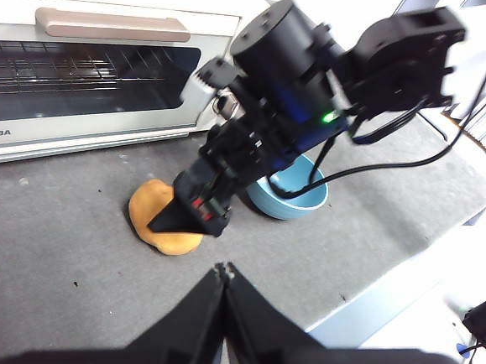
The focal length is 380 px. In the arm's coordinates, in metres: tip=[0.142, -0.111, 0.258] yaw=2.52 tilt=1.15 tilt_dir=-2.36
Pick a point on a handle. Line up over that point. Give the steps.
Handle: at (60, 23)
Spot straight below the gripper: below the image
Gap right in the image: about -0.115 m
Gap up in the image: about 0.243 m
Image right, in the arm's axes = (cos(yaw), sin(yaw)) = (cos(2.52), sin(2.52)) = (-0.813, 0.582)
Image up, in the arm's axes = (-sin(yaw), cos(yaw)) = (-0.582, -0.813)
Move = gap right * image right + gap up * image up = -0.115 * (-0.813, 0.582) + 0.243 * (-0.582, -0.813) = (-0.048, -0.264) m
New position = tip + move = (0.142, -0.111) + (-0.048, -0.264) = (0.094, -0.375) m
Distance to move = sqrt((-0.048)^2 + (-0.264)^2) = 0.268 m
Lined up before moving (within 0.02 m)? 0.268 >= 0.02, so no
